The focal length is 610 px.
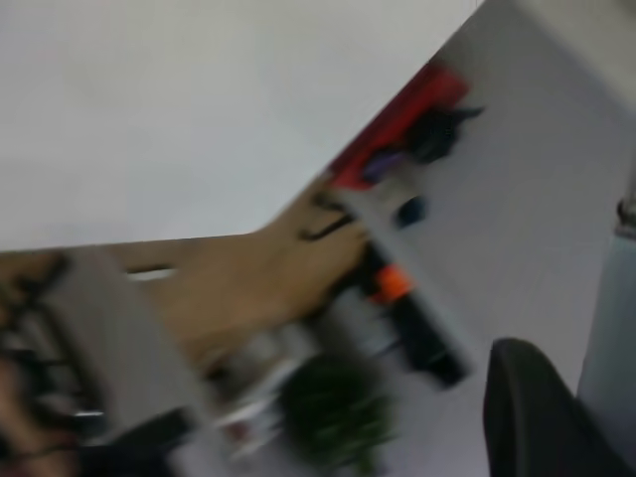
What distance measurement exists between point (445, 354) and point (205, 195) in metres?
2.884

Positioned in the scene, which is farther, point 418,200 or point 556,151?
point 418,200

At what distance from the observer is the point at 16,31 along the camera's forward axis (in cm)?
32.6

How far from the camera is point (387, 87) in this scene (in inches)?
26.91

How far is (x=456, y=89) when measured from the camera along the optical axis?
145.4cm

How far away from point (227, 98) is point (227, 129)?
43mm

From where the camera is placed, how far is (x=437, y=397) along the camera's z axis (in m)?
3.399

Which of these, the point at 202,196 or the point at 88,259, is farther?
the point at 88,259

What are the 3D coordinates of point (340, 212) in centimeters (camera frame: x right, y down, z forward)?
(7.0, -15.1, 272.2)

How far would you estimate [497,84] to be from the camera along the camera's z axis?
1438 mm

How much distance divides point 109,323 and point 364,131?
915mm

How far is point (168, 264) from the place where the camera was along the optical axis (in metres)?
2.051

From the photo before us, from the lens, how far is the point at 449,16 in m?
0.640

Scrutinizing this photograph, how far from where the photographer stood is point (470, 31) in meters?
1.466

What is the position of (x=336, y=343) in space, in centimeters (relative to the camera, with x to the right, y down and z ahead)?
(7.2, 60.7, 377.4)

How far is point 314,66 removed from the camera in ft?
1.794

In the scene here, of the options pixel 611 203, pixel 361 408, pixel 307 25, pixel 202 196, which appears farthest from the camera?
pixel 361 408

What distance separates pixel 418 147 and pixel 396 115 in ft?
0.441

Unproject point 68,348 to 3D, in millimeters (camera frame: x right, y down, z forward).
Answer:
(-713, 286, 1707)

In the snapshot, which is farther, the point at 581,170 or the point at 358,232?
the point at 358,232

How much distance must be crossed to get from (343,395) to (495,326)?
2135mm

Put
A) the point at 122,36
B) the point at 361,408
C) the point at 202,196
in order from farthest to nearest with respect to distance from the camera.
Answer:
the point at 361,408 → the point at 202,196 → the point at 122,36

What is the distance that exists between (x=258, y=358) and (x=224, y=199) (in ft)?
10.022
